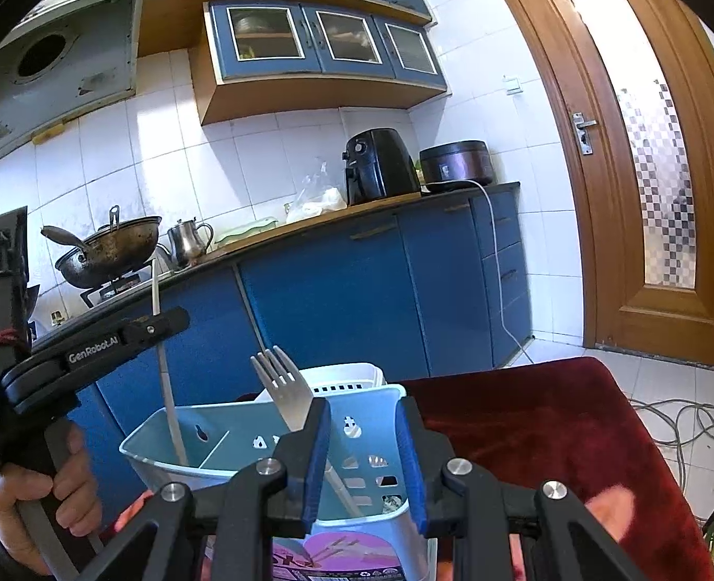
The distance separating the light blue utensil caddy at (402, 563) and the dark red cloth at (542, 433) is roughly 19.7 cm.
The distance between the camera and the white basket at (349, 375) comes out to 31.5 cm.
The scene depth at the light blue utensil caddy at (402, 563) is 12.7 cm.
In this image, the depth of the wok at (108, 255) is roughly 58.4 cm.
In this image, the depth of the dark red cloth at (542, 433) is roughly 24.8 cm.
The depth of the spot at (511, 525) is 5.7 cm.
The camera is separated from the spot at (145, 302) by 53.3 cm.
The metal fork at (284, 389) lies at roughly 17.2 cm from the camera.
